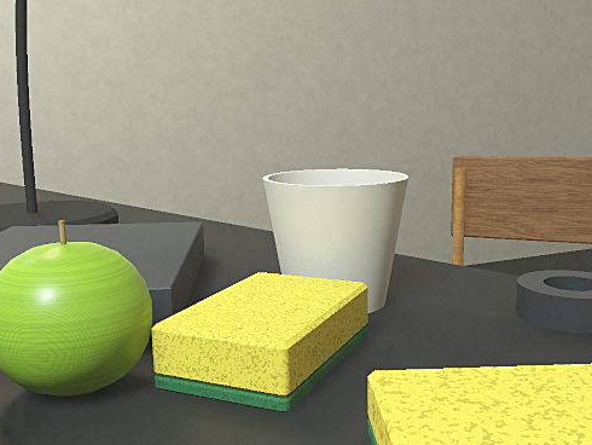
Is the cup at pixel (337,225) more remote from the camera than the sponge at pixel (523,444)? True or false?
True.
Is pixel (475,381) or is pixel (120,364) the farther one from the camera?
Pixel (120,364).
pixel (119,305) vs pixel (530,315), which is further away
Pixel (530,315).
How far are the cup at pixel (337,225) and the sponge at pixel (523,444) from each other? Roughly is fine.
197 mm.
What is the distance between the camera and pixel (23,403)? Roughly is fine.
295 mm.
Guess how far pixel (538,296) is from the lens. Roughly is fine.
379 mm.
